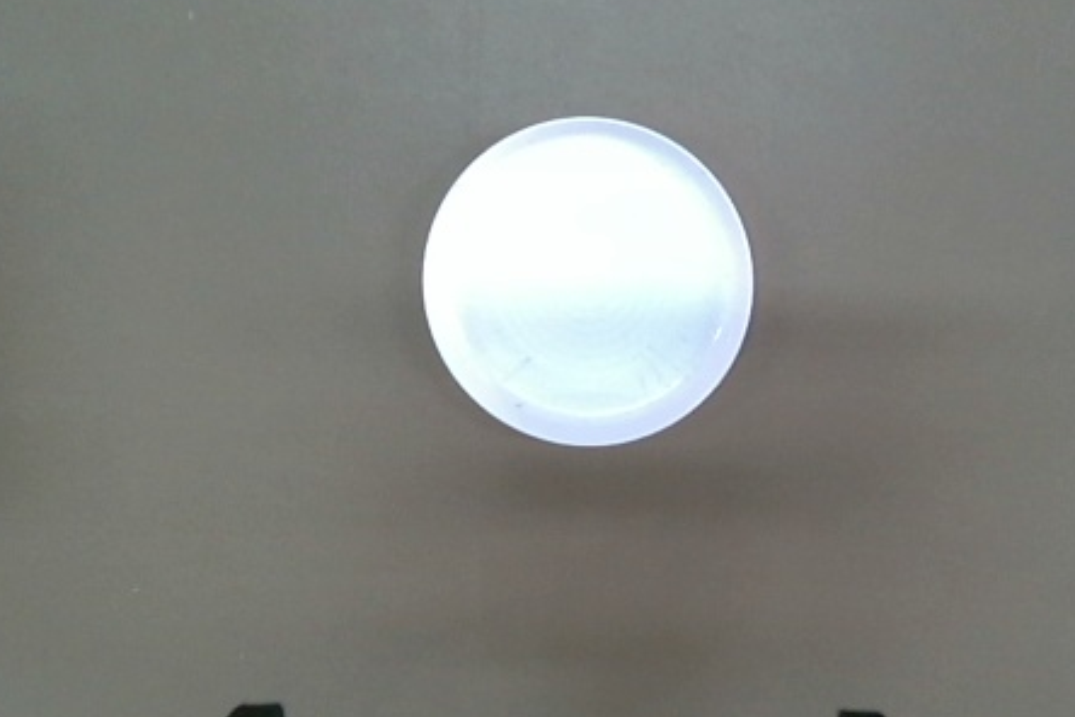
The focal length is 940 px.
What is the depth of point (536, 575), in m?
0.587
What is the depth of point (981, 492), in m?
0.574
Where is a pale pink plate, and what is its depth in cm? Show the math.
Location: (589, 279)
Endpoints: (470, 164), (704, 398)
Apparent span = √((704 − 470)² + (398 − 164)²) = 331 px
Physical span ≈ 18.7 cm
Depth = focal length × physical span ÷ apparent span = 940 × 18.7 ÷ 331 = 53.1 cm
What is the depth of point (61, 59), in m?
0.513
